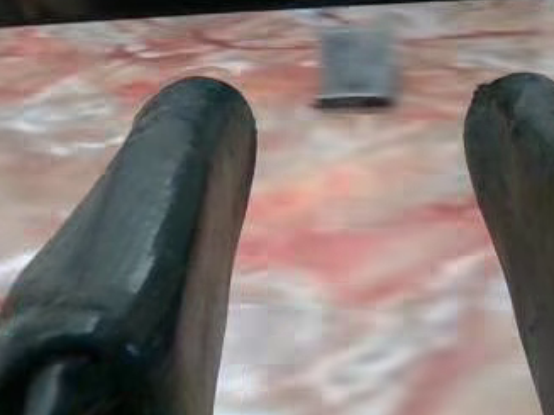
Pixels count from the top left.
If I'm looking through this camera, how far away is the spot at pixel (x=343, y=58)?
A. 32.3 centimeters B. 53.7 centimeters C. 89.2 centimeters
B
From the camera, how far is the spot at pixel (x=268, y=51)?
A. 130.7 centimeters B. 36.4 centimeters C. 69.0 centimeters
C
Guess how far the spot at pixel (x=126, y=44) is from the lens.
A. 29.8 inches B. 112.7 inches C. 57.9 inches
A
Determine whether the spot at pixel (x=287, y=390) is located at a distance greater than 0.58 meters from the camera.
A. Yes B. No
B
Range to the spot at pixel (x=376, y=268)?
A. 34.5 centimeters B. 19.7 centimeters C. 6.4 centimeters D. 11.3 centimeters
A
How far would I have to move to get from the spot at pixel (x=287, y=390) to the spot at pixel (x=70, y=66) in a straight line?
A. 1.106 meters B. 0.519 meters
B
